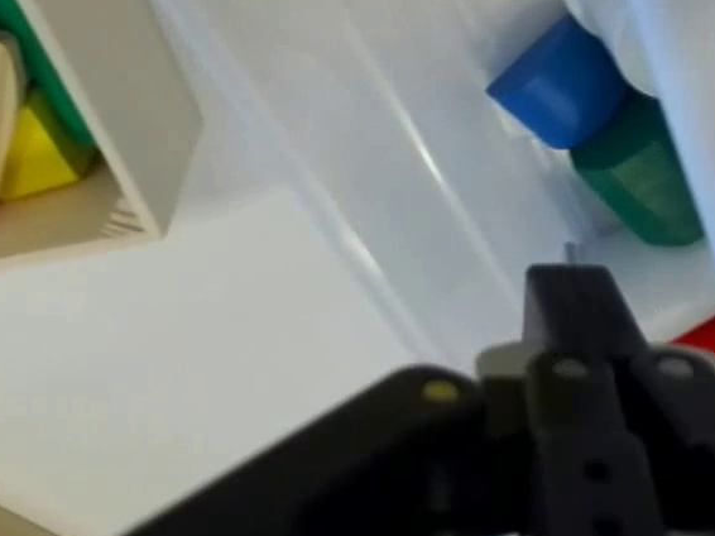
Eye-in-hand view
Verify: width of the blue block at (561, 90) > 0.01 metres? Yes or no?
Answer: yes
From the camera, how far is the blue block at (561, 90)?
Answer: roughly 27.8 centimetres
